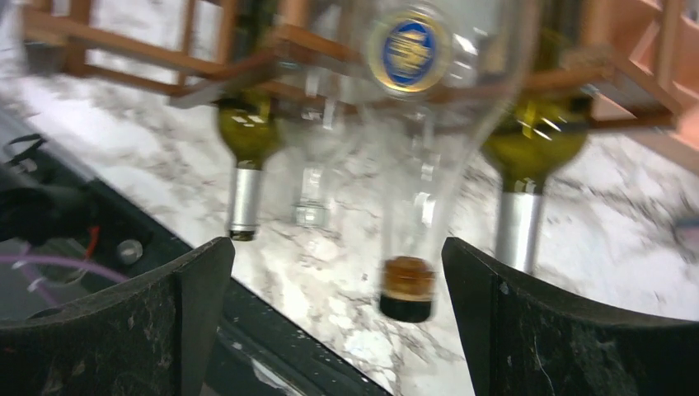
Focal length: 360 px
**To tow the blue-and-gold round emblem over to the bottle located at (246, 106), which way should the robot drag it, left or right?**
left

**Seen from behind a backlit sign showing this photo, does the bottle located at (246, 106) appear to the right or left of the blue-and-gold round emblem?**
right

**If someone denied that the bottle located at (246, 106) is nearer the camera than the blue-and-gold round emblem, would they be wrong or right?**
right

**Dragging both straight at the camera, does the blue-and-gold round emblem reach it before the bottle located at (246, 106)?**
yes

